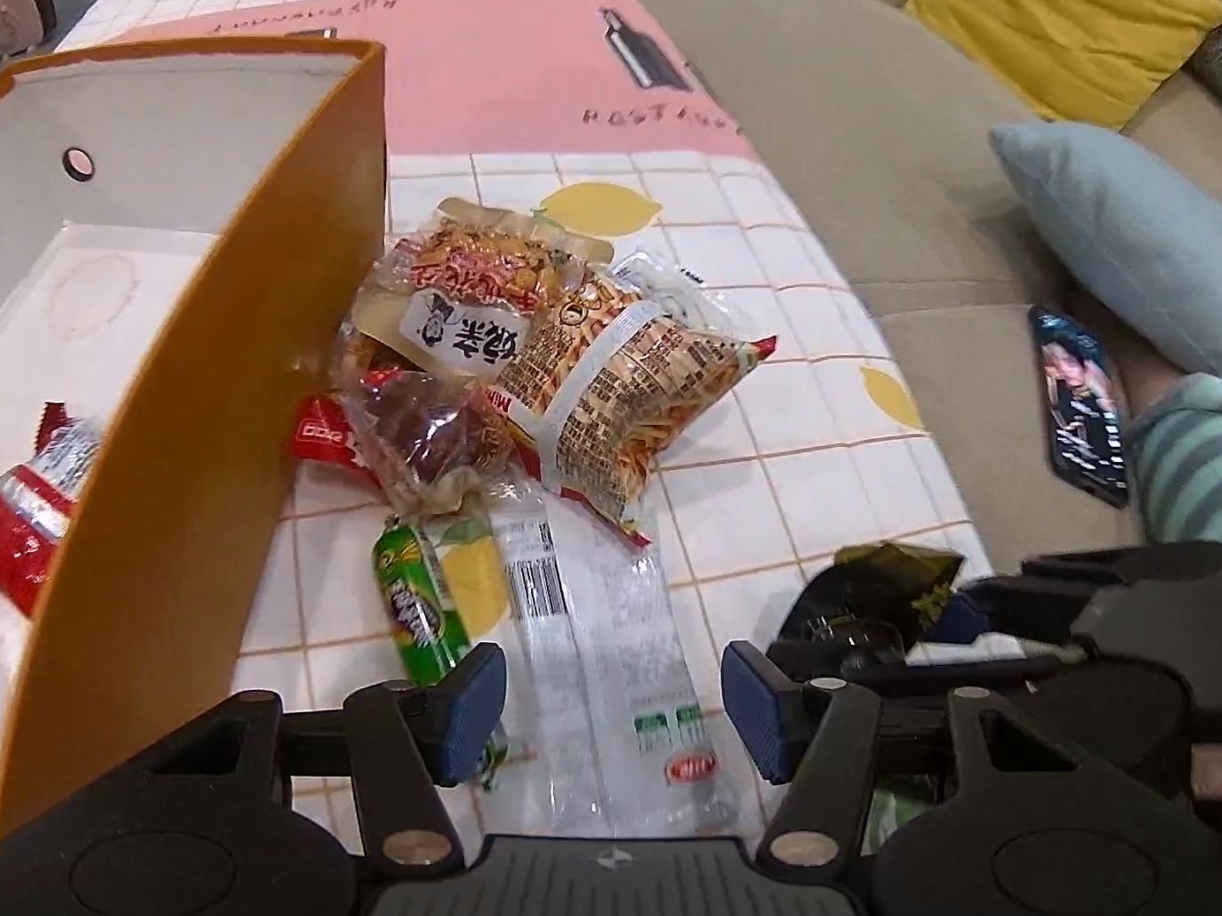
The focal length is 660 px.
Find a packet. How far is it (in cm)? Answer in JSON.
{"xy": [607, 378], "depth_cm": 21.2}
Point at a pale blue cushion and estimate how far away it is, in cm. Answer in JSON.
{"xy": [1137, 218], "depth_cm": 31.8}
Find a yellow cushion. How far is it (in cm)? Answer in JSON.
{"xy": [1083, 31], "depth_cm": 55.0}
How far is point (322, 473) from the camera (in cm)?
23.6
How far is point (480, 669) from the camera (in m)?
0.121
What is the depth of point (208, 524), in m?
0.159
